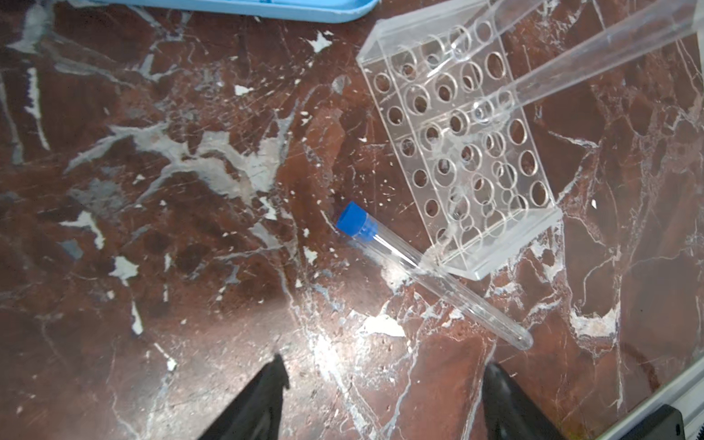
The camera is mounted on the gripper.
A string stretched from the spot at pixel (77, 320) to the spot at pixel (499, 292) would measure 231 mm.
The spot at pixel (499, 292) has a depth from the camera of 208 mm.
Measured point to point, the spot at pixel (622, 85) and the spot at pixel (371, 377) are 309 mm apart.
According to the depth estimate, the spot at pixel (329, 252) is 174 mm from the camera.
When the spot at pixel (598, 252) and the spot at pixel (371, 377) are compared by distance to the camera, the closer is the spot at pixel (371, 377).
